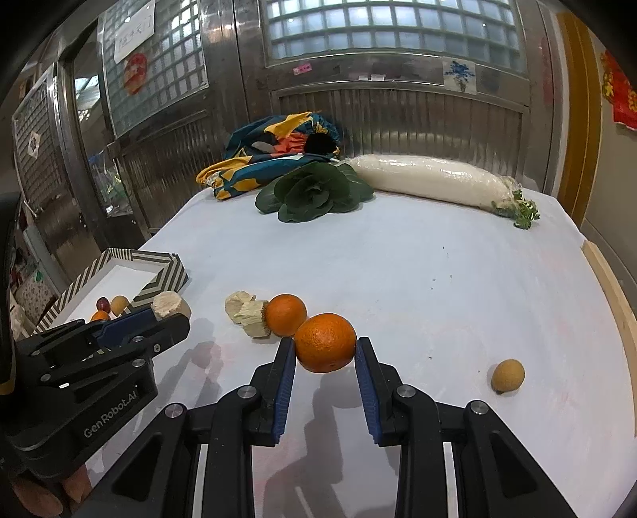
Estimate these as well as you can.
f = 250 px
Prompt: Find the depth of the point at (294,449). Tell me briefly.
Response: Somewhere near 12.4 cm.

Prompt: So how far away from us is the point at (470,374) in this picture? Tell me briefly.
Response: Depth: 14.3 cm.

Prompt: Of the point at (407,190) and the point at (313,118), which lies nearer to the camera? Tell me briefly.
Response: The point at (407,190) is the nearer one.

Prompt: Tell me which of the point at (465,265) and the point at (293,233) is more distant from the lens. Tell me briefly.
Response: Farther: the point at (293,233)

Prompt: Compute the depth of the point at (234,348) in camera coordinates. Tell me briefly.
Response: It's roughly 18.6 cm from the lens.

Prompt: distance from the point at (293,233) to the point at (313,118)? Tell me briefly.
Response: That's roughly 32.0 cm.

